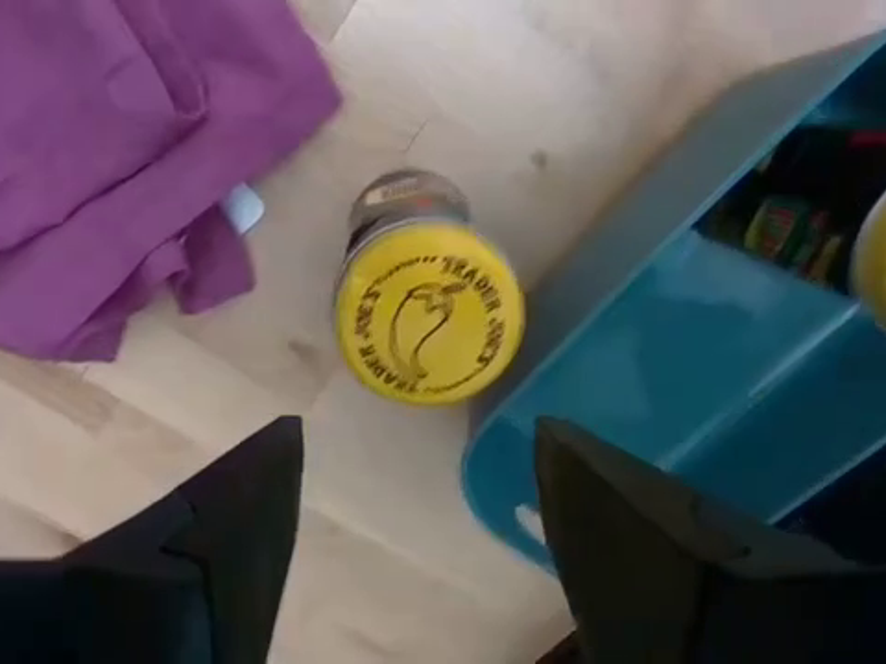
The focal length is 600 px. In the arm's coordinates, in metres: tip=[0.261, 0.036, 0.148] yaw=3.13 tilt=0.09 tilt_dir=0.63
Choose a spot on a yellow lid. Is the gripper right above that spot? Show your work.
Yellow lid: pixel (427, 308)
Where the gripper would land: (419, 334)
Error right in the picture ≈ 0.002 m
Error up in the picture ≈ 0.007 m
Picture right, in the arm's axes = (cos(yaw), sin(yaw)) = (cos(3.13), sin(3.13)) = (-1.000, 0.012)
Picture up, in the arm's axes = (-sin(yaw), cos(yaw)) = (-0.012, -1.000)
Move = error right · picture right + error up · picture up = 0.002 · (-1.000, 0.012) + 0.007 · (-0.012, -1.000) = (-0.002, -0.007) m
Target = tip + move = (0.261, 0.036) + (-0.002, -0.007) = (0.259, 0.029) m
Length of the move = √((-0.002)² + (-0.007)²) = 0.007 m
Lined up (within 0.02 m)? 0.007 < 0.02, so yes
